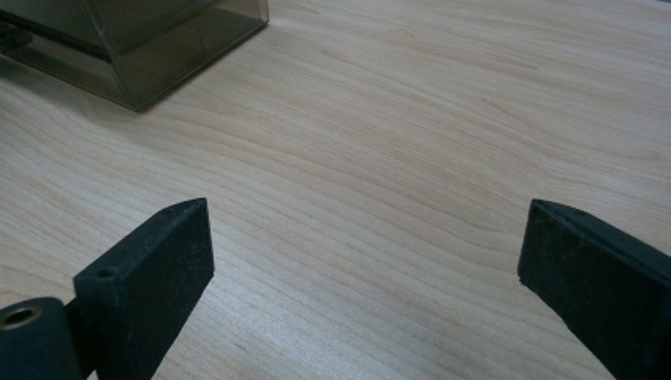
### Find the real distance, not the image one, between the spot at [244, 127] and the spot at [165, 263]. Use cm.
13.7 centimeters

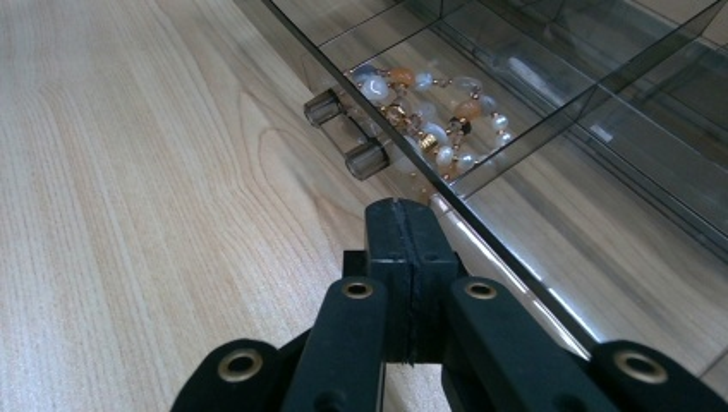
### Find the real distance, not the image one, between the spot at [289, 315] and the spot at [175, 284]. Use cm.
3.9 centimeters

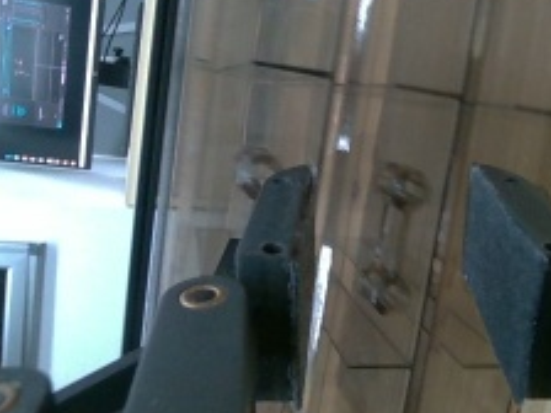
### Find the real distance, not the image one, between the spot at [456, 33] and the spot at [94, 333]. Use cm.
141.4 centimeters

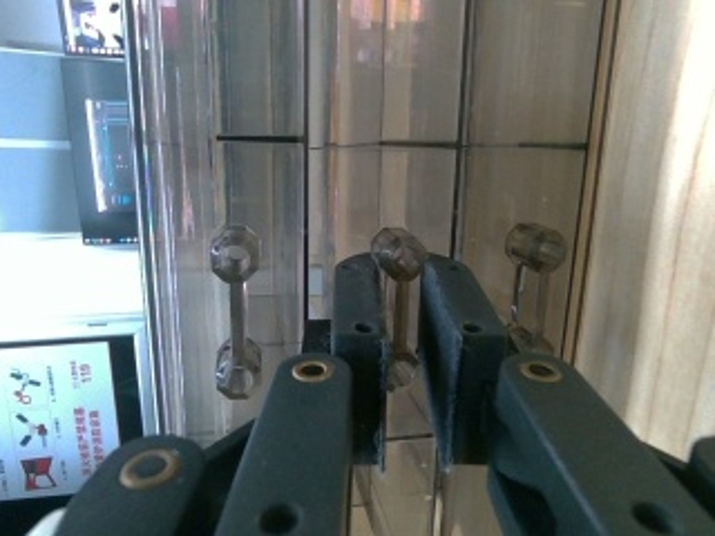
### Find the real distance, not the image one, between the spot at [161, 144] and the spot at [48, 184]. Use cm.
186.2 centimeters

